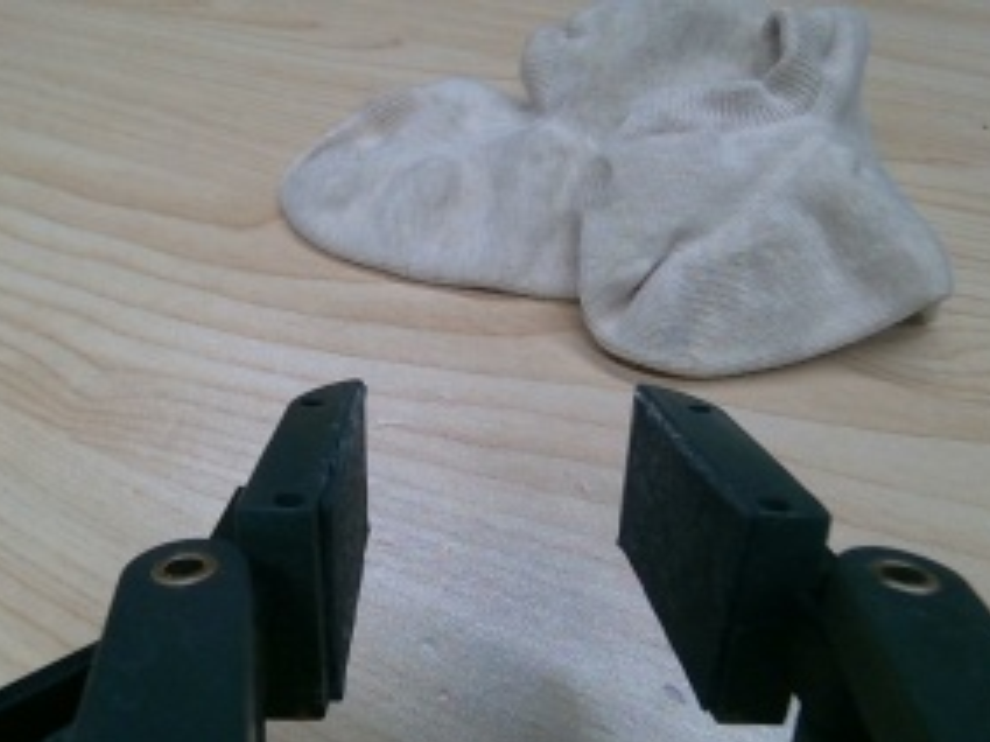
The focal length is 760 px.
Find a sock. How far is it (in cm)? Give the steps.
Pixel: (760, 253)
Edges: (583, 258), (871, 158)
Apparent span = sqrt((871 - 583)**2 + (258 - 158)**2) = 305 px
Physical span ~ 6.9 cm
Distance = focal length * physical span / apparent span = 760 * 6.9 / 305 = 17.2 cm
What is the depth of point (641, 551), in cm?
9.9
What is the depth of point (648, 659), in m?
0.13
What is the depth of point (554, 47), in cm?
19.8
